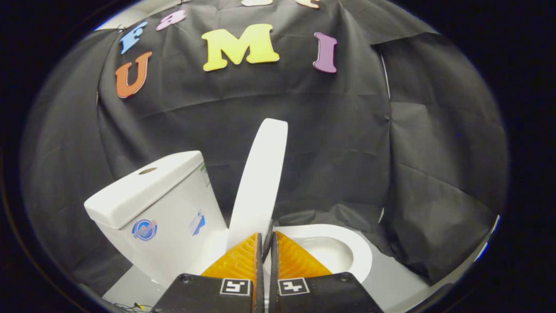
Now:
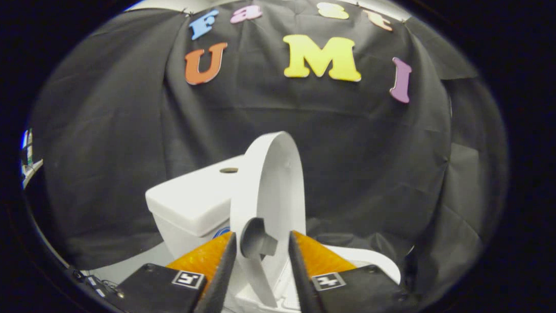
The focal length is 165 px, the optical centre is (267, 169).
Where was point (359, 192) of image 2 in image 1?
[305, 167]
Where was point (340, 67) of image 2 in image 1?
[258, 51]
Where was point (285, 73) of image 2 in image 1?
[205, 68]
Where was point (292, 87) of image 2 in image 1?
[213, 80]
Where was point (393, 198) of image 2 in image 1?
[342, 167]
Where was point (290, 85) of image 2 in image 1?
[210, 78]
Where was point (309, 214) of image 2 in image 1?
hidden
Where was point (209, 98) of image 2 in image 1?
[140, 108]
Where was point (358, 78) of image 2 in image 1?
[276, 58]
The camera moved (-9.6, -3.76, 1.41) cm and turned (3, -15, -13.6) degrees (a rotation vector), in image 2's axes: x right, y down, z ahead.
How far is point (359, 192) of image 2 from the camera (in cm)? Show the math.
Match in image 1: (305, 167)
Lens distortion: too large to triangulate
Depth by eye ≈ 88.3 cm
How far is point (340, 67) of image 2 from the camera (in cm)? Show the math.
Match in image 1: (258, 51)
Lens distortion: too large to triangulate
Depth by eye ≈ 61.3 cm
